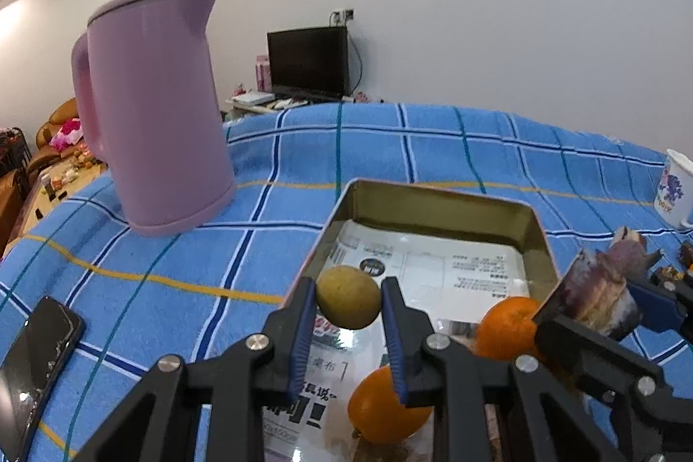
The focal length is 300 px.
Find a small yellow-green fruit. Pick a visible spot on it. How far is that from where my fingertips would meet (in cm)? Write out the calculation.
Where the fingertips would meet: pixel (348, 288), depth ≈ 13.1 cm
Small yellow-green fruit: pixel (346, 294), depth ≈ 10.6 cm
Ahead = object depth − fingertip depth = 10.6 − 13.1 = -2.5 cm
Right of the fingertips ≈ 0.0 cm
Down from the fingertips ≈ -0.4 cm
Total distance = √(ahead² + right² + down²) = √((-2.5)² + 0.0² + (-0.4)²) = 2.5 cm
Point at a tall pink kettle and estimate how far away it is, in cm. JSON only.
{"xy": [148, 106], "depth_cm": 19.1}
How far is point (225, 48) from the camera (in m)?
2.566
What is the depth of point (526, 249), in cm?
20.0
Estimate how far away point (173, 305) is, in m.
0.175
